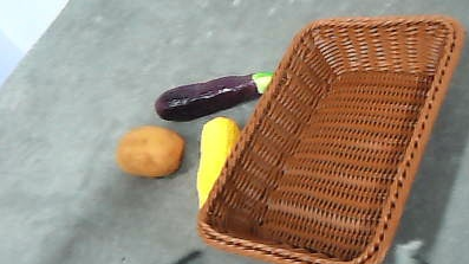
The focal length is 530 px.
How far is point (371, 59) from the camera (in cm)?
59.3
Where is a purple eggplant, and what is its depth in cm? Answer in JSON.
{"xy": [187, 102], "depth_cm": 66.0}
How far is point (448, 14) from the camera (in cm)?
62.5
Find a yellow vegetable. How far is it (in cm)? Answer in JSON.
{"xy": [221, 132], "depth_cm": 58.8}
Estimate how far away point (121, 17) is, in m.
0.927
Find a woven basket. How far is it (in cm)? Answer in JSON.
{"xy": [307, 197], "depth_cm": 53.2}
